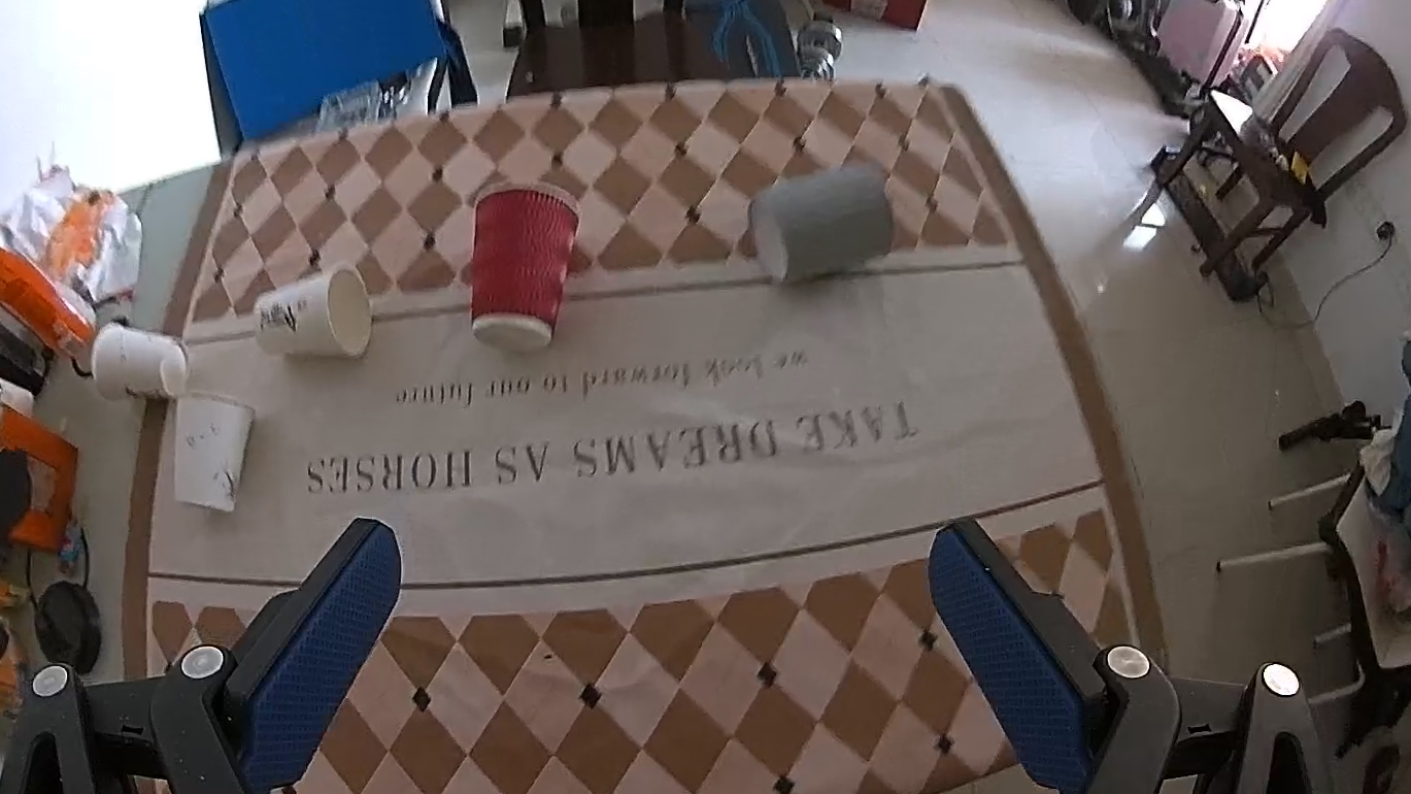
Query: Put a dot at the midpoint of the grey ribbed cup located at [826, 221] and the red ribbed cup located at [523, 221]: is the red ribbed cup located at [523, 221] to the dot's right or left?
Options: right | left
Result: left
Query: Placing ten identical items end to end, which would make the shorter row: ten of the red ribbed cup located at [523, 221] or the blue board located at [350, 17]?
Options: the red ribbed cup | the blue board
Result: the red ribbed cup
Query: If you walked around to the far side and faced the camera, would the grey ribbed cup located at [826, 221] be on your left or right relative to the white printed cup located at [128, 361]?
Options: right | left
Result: left
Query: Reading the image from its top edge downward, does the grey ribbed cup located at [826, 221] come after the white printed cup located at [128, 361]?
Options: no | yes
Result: no
